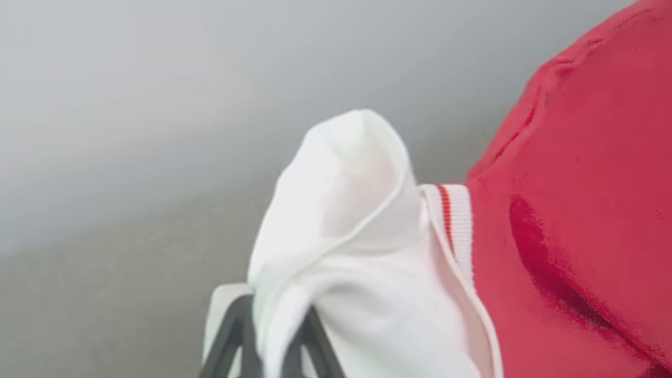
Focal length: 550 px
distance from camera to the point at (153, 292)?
Roughly 33.8 centimetres from the viewpoint.

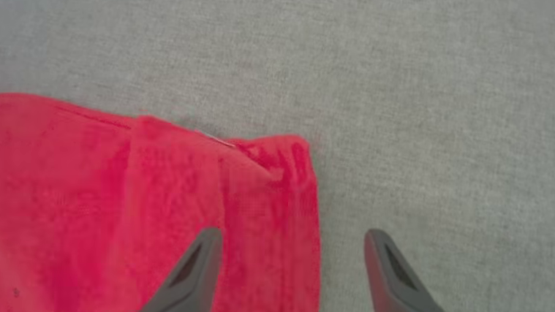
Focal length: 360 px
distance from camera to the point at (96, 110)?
Roughly 20.6 centimetres from the viewpoint.

